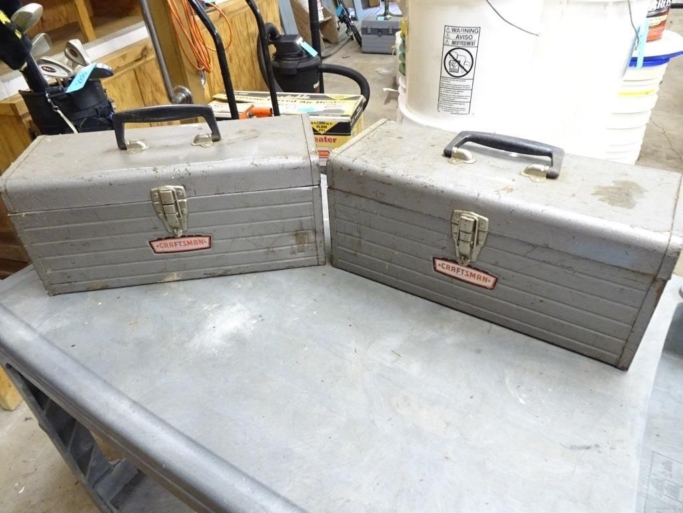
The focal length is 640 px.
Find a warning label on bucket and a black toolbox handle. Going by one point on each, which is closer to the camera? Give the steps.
Warning label on bucket: pixel (457, 68), depth: about 105.6 cm
Black toolbox handle: pixel (510, 146), depth: about 80.0 cm
Depths: 80.0 < 105.6
Closer: black toolbox handle
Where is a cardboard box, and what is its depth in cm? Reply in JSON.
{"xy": [319, 109], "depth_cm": 143.9}
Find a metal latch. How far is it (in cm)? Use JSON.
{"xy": [468, 235], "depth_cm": 76.8}
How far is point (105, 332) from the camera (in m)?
0.829
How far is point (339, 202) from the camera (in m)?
0.845
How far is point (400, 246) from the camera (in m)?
0.832
